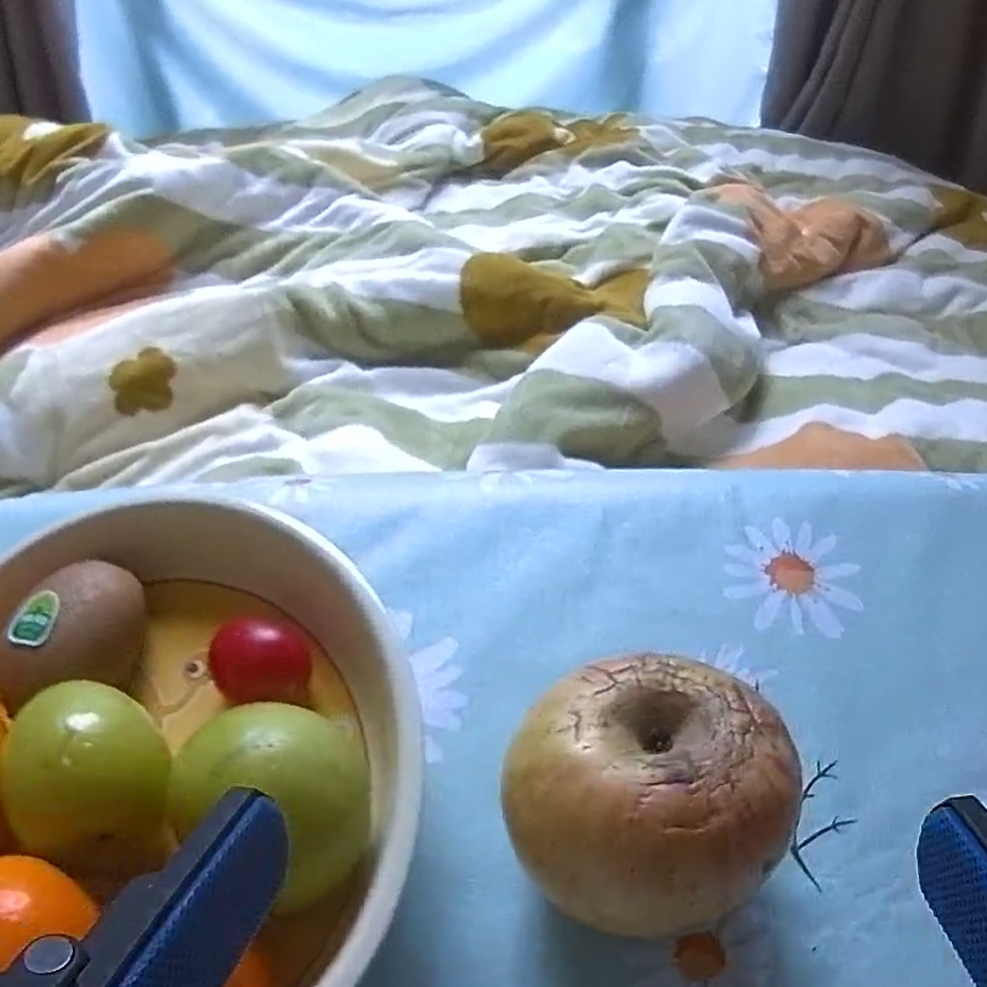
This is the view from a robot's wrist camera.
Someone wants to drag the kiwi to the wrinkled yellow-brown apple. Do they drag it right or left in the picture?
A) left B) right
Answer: B) right
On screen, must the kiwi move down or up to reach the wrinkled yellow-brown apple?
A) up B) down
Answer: B) down
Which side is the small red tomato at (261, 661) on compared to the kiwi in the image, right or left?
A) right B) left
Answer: A) right
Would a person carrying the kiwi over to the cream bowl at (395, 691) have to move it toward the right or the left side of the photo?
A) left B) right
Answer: B) right
